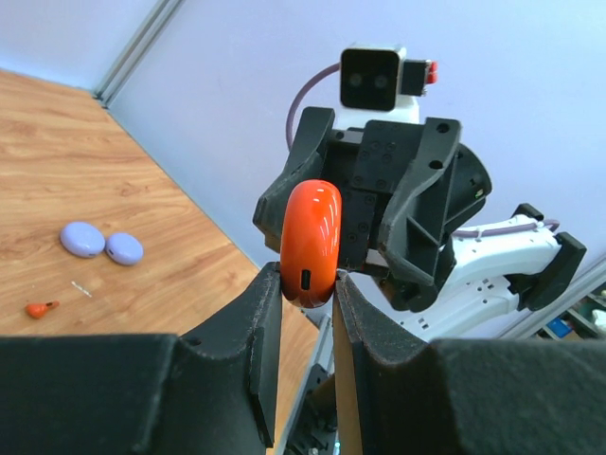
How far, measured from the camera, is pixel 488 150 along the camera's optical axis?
0.720 m

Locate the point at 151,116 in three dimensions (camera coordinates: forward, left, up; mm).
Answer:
(860, 369, 268)

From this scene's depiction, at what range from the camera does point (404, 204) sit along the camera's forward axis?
0.568ft

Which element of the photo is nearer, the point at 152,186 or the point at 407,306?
the point at 407,306

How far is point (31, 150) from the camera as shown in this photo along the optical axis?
51.5 centimetres

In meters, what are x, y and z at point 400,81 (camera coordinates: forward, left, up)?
(0.252, -0.062, 0.102)

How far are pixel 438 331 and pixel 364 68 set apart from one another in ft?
1.218

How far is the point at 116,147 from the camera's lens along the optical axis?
2.303 feet

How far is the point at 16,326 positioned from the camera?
0.328m

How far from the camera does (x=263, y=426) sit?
0.094 meters

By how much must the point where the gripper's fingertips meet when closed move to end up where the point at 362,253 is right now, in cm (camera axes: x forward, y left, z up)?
(7.6, -3.3, 0.5)

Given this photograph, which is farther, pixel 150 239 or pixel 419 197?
pixel 150 239

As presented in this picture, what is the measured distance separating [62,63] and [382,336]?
0.885 metres

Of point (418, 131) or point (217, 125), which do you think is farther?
point (217, 125)

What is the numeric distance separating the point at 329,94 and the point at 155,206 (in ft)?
1.357

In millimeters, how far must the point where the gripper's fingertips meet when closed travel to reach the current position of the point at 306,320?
634

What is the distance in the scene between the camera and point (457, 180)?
0.295 m

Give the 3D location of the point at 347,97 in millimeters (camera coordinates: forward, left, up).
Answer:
(268, -28, 97)

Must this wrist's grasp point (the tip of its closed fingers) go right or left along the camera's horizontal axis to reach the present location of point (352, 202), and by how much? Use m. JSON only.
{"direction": "right", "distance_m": 0.028}

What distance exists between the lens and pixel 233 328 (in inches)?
3.35

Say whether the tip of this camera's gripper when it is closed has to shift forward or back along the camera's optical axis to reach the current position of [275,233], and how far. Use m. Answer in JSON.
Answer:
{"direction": "forward", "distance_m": 0.027}

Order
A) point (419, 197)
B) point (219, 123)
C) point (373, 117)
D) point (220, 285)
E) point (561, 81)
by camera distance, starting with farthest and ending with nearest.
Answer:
point (219, 123), point (561, 81), point (220, 285), point (373, 117), point (419, 197)

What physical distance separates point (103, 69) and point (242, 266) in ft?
1.791

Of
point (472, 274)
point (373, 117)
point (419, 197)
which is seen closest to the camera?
point (419, 197)

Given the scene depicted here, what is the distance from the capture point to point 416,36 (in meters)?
0.715

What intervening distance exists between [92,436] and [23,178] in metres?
0.562

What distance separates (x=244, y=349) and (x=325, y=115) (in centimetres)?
19.7
